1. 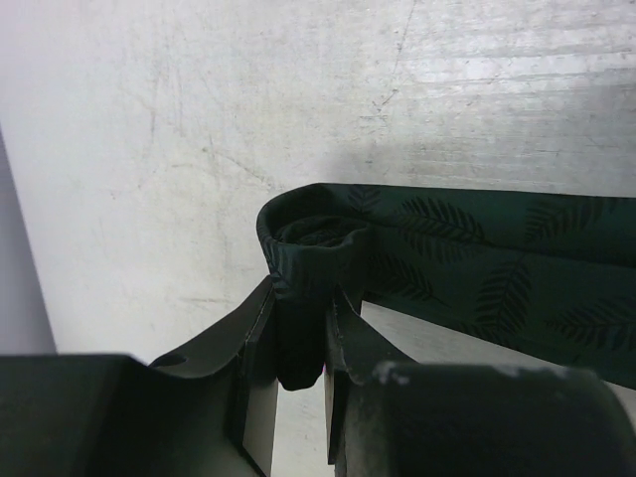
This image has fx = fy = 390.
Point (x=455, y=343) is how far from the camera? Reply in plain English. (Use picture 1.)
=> 17 centimetres.
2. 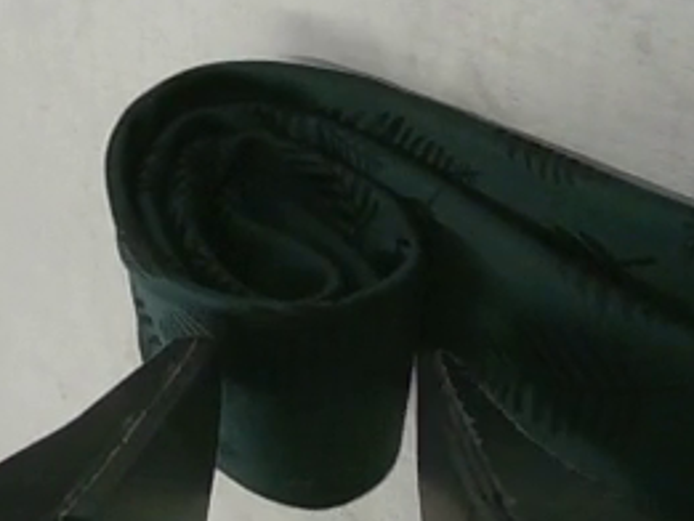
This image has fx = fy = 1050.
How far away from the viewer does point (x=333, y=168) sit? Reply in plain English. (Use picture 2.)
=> The depth is 19 centimetres.
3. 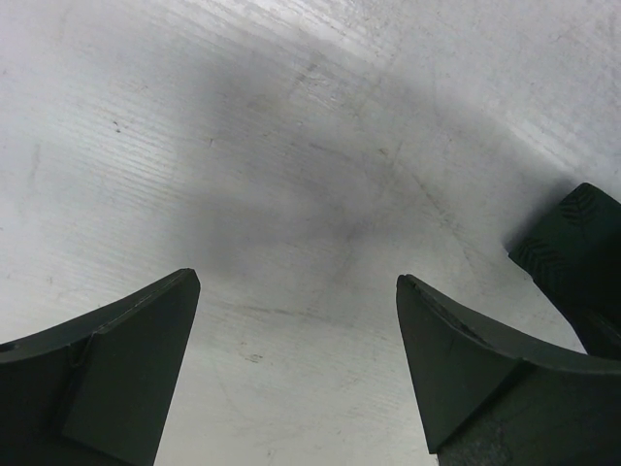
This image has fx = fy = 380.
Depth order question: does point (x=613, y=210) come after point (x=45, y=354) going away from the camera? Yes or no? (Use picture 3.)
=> Yes
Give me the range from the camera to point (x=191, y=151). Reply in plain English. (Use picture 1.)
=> Around 23 centimetres.
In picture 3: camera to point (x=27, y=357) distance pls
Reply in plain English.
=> Close to 6 centimetres.
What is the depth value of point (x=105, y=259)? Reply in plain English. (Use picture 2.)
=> Close to 28 centimetres.
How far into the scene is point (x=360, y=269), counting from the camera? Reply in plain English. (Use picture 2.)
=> Its depth is about 18 centimetres.
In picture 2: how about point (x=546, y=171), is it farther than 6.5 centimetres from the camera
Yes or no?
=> Yes
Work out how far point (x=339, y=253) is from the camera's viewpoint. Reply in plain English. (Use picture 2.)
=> Point (x=339, y=253) sits about 18 centimetres away.
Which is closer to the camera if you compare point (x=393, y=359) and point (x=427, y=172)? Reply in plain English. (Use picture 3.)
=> Point (x=427, y=172), it seems.
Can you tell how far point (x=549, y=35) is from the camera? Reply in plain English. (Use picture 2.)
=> 15 centimetres from the camera.
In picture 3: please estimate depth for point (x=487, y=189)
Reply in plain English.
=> Around 19 centimetres.
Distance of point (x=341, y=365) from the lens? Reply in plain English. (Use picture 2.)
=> It's roughly 16 centimetres from the lens.
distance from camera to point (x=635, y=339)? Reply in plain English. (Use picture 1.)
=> About 12 centimetres from the camera.
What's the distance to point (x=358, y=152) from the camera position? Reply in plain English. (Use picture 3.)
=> The depth is 17 centimetres.
